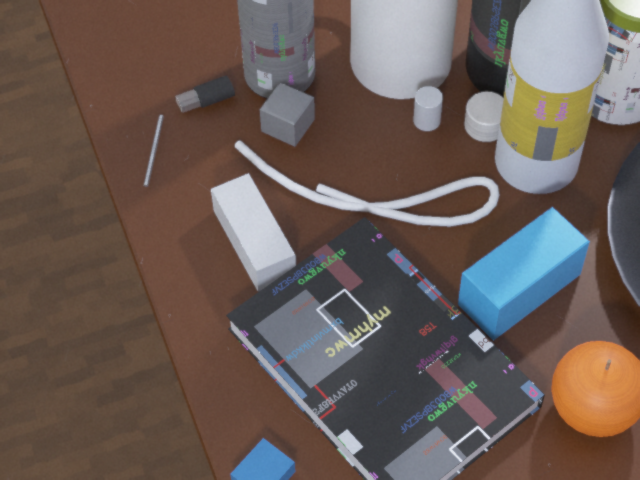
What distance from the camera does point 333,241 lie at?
967mm

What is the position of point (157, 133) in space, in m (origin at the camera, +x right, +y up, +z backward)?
(-0.118, 0.078, -1.038)

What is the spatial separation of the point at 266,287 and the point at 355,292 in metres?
0.059

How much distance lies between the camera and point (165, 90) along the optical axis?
106.3 centimetres

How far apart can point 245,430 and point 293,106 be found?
0.795 feet

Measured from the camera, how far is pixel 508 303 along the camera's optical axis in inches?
35.99

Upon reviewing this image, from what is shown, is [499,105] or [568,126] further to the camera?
[499,105]

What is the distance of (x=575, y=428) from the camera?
89.1 cm

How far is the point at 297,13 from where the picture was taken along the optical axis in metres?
0.978

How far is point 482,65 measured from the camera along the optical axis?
1034mm

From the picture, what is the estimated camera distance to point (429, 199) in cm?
100.4

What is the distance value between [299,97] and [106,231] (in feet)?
2.904

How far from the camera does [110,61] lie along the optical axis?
42.47 inches

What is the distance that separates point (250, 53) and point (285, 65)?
2.6 centimetres

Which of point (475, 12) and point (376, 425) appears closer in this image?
point (376, 425)

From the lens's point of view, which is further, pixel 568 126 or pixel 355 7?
pixel 355 7

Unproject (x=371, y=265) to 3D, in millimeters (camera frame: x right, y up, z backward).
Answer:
(35, -17, -957)
